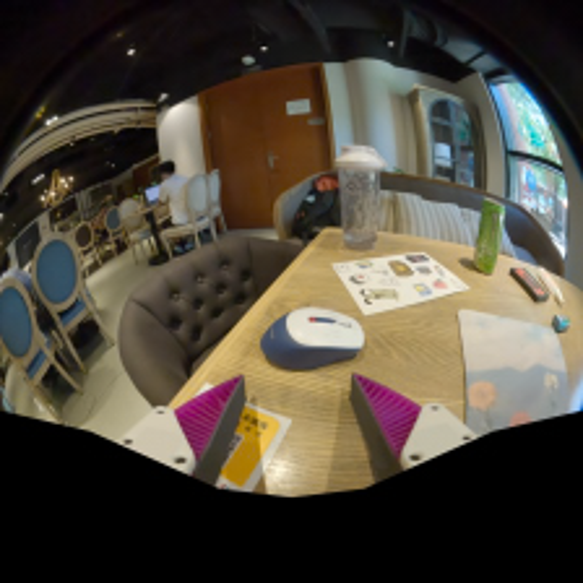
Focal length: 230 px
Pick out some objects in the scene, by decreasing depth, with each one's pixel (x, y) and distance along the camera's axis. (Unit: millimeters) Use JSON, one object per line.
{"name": "blue upholstered chair", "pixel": [113, 222], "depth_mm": 3062}
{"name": "blue upholstered chair", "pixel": [214, 180], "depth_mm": 2710}
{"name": "blue upholstered chair", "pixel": [196, 191], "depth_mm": 2241}
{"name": "black backpack", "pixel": [318, 209], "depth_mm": 1204}
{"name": "striped cushion", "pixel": [386, 214], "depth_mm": 1163}
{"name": "striped cushion", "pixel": [415, 214], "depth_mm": 1016}
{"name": "brown tufted armchair", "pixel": [170, 324], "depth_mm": 546}
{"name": "clear plastic cup", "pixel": [357, 170], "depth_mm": 365}
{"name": "white sticker sheet", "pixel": [376, 284], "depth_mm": 345}
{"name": "blue and white computer mouse", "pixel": [305, 337], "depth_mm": 224}
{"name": "yellow and white card", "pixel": [258, 435], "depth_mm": 166}

